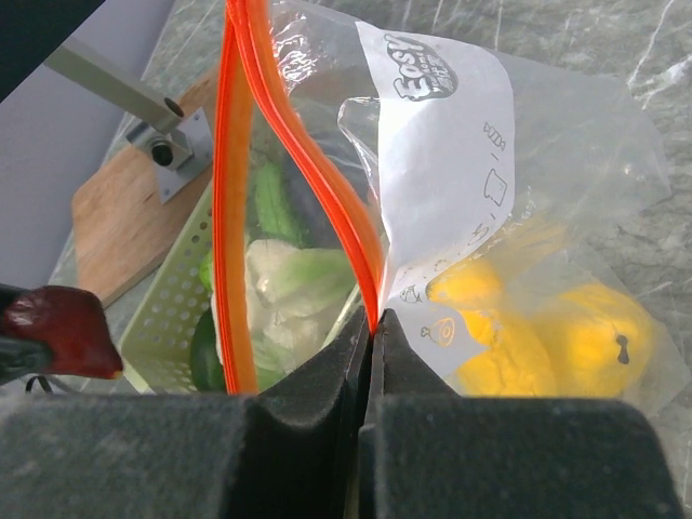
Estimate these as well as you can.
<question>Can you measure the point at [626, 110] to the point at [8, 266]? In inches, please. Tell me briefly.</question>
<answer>Going straight from the point at [626, 110] to the point at [8, 266] covers 32.4 inches.</answer>
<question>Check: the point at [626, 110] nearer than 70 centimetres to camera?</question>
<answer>Yes</answer>
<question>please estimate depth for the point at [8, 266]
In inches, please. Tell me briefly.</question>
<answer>From the lens, the point at [8, 266] is about 29.0 inches away.</answer>
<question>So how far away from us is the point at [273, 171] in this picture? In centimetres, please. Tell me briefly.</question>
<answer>The distance between the lens and the point at [273, 171] is 45.6 centimetres.</answer>
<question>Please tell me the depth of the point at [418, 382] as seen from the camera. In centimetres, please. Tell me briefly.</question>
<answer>Looking through the camera, the point at [418, 382] is about 8.4 centimetres away.</answer>
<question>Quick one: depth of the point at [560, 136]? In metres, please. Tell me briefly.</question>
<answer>The z-distance from the camera to the point at [560, 136] is 0.365 metres.</answer>
